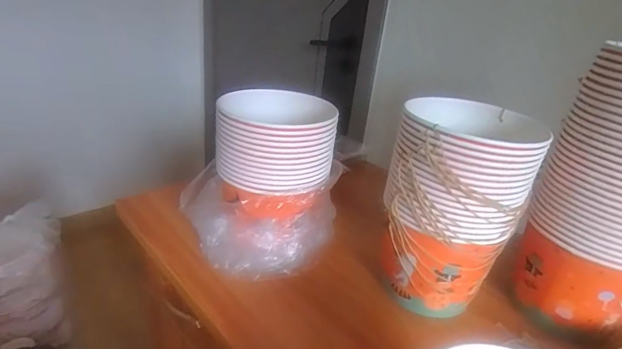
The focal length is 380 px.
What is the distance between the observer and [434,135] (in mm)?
408

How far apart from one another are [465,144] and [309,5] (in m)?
1.102

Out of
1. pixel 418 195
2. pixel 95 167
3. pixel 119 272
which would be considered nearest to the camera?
pixel 418 195

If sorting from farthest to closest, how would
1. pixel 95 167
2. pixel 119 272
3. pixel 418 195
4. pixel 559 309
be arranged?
pixel 95 167 > pixel 119 272 > pixel 559 309 > pixel 418 195

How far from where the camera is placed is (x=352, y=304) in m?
0.512

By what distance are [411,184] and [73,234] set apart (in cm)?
176.6

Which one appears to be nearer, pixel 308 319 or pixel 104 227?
pixel 308 319

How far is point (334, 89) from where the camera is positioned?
122.7 cm

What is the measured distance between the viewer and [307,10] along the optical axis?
1.362 metres

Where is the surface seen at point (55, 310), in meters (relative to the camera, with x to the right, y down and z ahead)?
(-0.564, 0.302, 0.850)

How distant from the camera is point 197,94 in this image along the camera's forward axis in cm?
172.6

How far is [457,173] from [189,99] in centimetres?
157.6

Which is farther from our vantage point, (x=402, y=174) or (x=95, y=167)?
(x=95, y=167)

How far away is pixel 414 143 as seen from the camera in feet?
1.409

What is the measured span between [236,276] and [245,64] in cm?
133.4

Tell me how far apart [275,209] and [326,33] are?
0.818 metres

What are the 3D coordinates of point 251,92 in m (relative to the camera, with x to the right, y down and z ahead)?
(-0.090, -0.123, 0.580)

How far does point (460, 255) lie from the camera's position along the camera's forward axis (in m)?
0.455

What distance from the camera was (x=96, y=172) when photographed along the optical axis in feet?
6.466

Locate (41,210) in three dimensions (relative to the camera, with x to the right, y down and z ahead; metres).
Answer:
(-0.545, 0.073, 0.776)

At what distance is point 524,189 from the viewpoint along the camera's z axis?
1.393 ft

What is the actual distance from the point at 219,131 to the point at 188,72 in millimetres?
1238
